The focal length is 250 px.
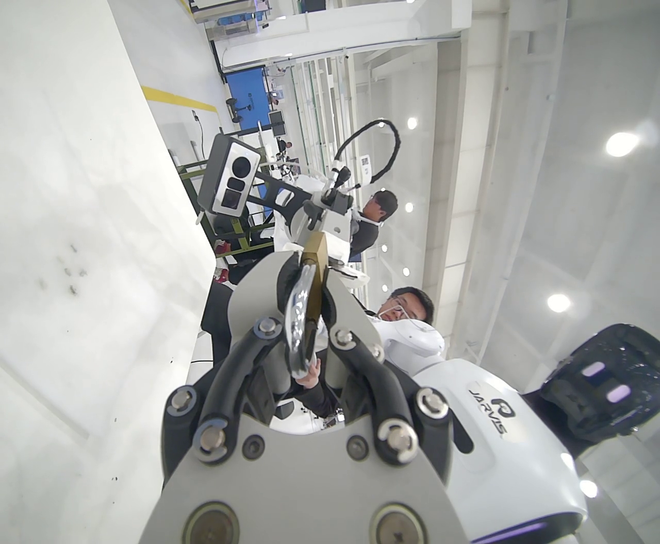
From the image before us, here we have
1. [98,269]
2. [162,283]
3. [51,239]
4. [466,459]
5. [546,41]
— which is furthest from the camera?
[546,41]

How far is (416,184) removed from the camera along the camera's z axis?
4694mm

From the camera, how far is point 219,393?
2.70 inches

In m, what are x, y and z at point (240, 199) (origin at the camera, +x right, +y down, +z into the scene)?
(-0.067, -0.069, 0.225)

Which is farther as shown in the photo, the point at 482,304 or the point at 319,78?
the point at 319,78

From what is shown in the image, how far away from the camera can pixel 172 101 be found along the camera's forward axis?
7.473ft

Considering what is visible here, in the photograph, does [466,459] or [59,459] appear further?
[466,459]

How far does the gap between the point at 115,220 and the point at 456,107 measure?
4688mm

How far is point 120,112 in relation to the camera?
0.379 meters

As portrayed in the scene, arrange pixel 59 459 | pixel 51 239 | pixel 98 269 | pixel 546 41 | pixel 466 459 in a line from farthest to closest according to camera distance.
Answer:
pixel 546 41
pixel 466 459
pixel 98 269
pixel 51 239
pixel 59 459

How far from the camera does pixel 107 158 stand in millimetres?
330

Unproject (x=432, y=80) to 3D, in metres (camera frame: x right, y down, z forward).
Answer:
(1.914, -3.120, 3.780)

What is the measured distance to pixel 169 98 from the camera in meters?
2.255

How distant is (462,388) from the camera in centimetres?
38.7

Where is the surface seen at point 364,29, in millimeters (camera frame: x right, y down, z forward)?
(785, -3724, 3519)

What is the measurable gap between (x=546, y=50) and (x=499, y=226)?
6.816ft

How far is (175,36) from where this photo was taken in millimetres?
2632

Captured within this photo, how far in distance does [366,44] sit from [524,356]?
525.0 cm

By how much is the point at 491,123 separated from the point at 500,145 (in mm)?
328

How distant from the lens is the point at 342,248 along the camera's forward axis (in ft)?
0.549

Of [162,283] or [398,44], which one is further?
[398,44]

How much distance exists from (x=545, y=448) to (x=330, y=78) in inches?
251.05

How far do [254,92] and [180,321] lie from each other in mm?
5677
